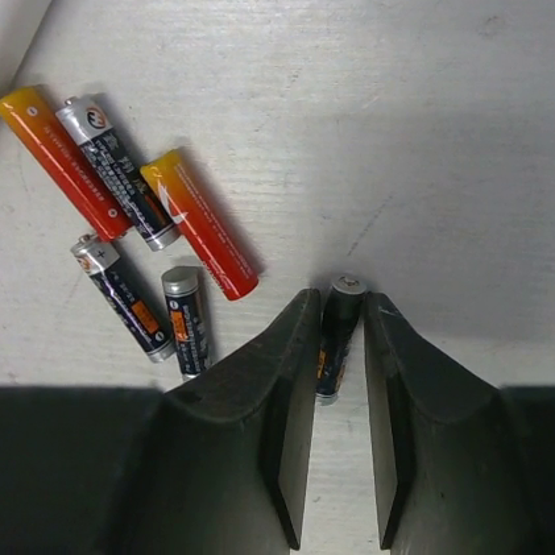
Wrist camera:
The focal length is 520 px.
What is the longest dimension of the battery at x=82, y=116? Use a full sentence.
The overall length of the battery at x=82, y=116 works out to 0.042 m.
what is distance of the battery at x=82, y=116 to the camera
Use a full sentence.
Seen from the camera, the battery at x=82, y=116 lies at a depth of 0.125 m.
